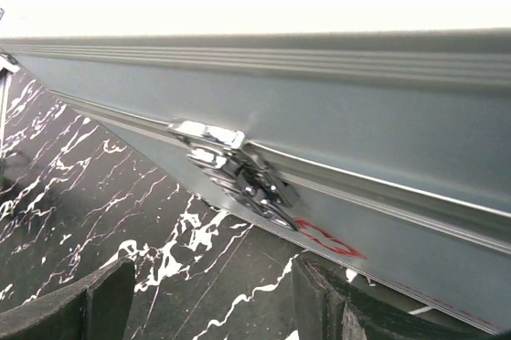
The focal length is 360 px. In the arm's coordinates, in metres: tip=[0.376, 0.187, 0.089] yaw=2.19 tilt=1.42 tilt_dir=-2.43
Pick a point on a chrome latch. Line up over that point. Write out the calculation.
Chrome latch: at (228, 159)
Going straight down, the gripper lands at: (283, 306)
Error right in the picture ~ 0.038 m (measured parallel to the ground, though from here the point appears left of the landing spot)
Error up in the picture ~ 0.003 m
Picture right, in the arm's axes = (cos(yaw), sin(yaw)) = (cos(2.19), sin(2.19)) = (-0.580, 0.814)
Picture up, in the arm's axes = (-sin(yaw), cos(yaw)) = (-0.814, -0.580)
Move = error right * picture right + error up * picture up = 0.038 * (-0.580, 0.814) + 0.003 * (-0.814, -0.580) = (-0.024, 0.029) m
Goal = tip + move = (0.376, 0.187) + (-0.024, 0.029) = (0.352, 0.216) m
Distance to move = sqrt((-0.024)**2 + 0.029**2) = 0.038 m
Lined up before the move (within 0.02 m)? 0.038 >= 0.02, so no
